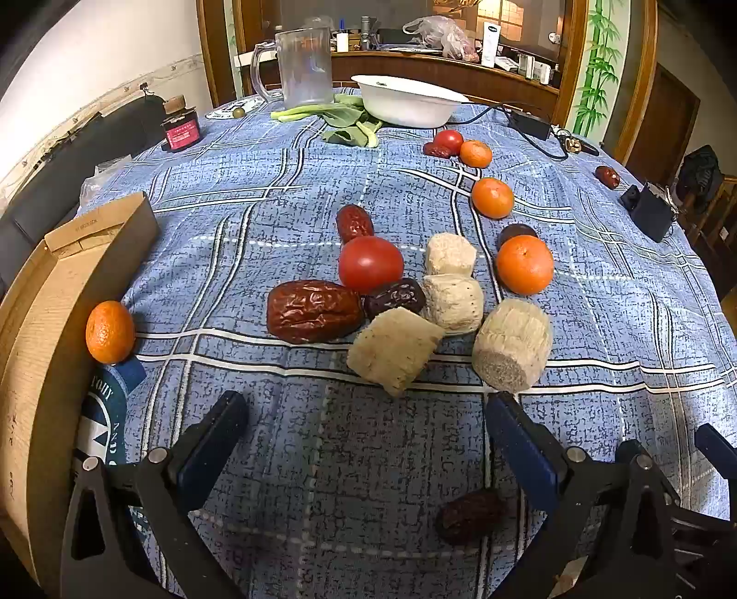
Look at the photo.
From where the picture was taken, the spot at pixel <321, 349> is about 12.6 cm away.
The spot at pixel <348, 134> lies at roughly 22.8 cm from the camera.
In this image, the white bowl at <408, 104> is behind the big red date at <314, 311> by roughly 13.9 cm.
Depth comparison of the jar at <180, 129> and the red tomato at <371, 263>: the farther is the jar.
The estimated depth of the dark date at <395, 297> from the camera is 11.9 cm.
